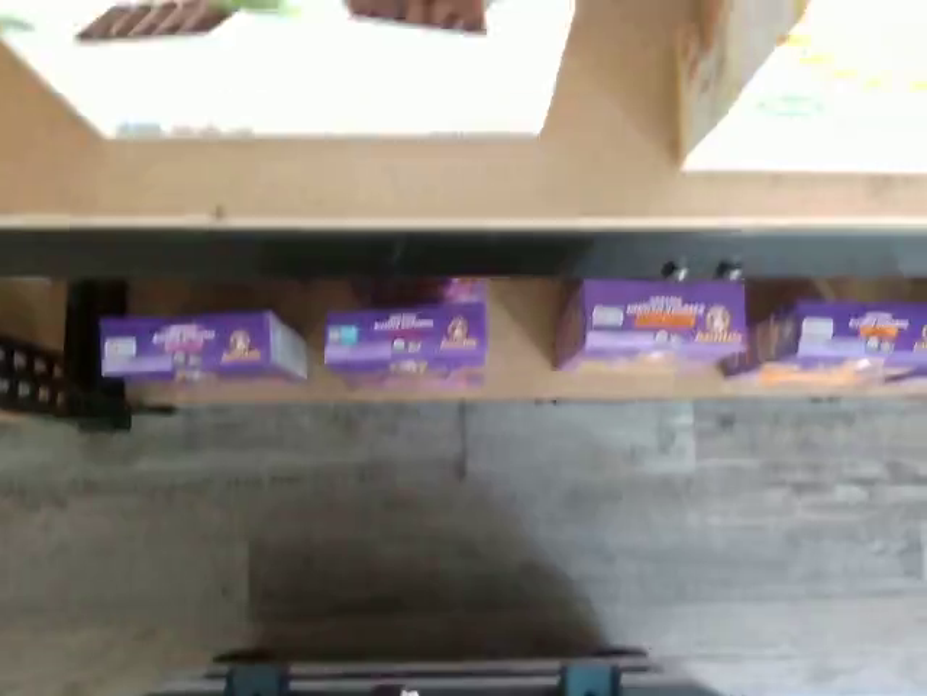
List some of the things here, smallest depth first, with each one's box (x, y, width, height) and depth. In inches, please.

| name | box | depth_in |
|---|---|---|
| white box | [679, 0, 248, 174] | 8.7 |
| white box | [0, 0, 574, 138] | 9.3 |
| purple box | [101, 312, 208, 69] | 28.7 |
| purple box | [324, 302, 164, 85] | 28.9 |
| purple box | [556, 280, 190, 90] | 29.1 |
| purple box | [723, 300, 204, 86] | 29.3 |
| black metal bracket | [56, 280, 76, 151] | 34.4 |

